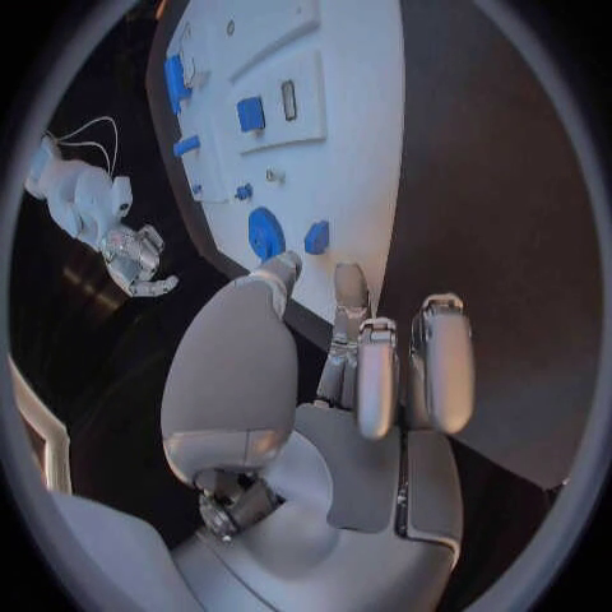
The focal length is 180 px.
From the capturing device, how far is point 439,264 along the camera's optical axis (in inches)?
4.08

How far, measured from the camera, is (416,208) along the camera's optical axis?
0.10 m

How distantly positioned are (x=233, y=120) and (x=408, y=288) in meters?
0.22

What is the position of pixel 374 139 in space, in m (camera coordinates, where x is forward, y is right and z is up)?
(0.086, 0.041, 0.083)

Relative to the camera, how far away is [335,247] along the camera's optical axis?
0.16m

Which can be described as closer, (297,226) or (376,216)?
(376,216)

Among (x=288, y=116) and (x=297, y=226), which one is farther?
(x=297, y=226)

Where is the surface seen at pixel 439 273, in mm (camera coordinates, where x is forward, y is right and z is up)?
(107, 97, 19)

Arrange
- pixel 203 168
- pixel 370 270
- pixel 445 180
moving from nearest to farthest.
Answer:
pixel 445 180, pixel 370 270, pixel 203 168

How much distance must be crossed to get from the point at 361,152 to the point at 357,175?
0.01m

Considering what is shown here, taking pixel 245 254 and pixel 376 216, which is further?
pixel 245 254

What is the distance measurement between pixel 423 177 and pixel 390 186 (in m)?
0.02

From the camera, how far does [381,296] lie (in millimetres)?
154

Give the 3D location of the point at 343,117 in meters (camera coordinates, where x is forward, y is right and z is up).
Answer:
(0.087, 0.023, 0.098)

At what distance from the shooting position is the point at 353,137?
9.2 centimetres

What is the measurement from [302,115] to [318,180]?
44 mm

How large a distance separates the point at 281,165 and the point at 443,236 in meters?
0.14

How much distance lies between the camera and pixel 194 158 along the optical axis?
0.21 metres

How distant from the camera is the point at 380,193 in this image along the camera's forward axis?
0.10 m

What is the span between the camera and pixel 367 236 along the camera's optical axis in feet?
0.43

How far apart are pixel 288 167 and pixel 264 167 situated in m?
0.03

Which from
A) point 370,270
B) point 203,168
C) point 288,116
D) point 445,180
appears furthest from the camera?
point 203,168

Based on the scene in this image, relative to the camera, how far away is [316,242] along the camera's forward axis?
0.453 feet
